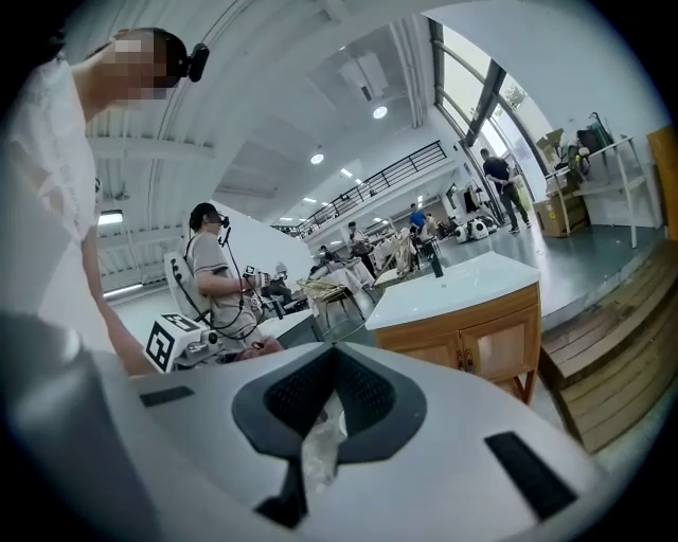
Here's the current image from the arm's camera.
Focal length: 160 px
**Now find how far point (338,157) is from the cabinet at (478,344). Use feet. No need to be exact. Answer in JSON.**
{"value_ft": 23}

**Is the cabinet at (478,344) less than 2.7 feet from the camera? Answer in JSON.**
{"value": true}

**need distance point (212,293) to point (339,322)
Use feet. No need to be exact. Answer in JSON.**
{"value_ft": 6}

**Does point (220,323) appear closer to the camera than point (338,157) in this picture? Answer in JSON.**
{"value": true}

**please estimate depth for point (400,159)
Use feet. No need to be exact. Answer in JSON.**
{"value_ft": 18}

**how far apart point (220,323) and point (400,159)
Use feet. No need to be exact. Answer in JSON.**
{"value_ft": 24}

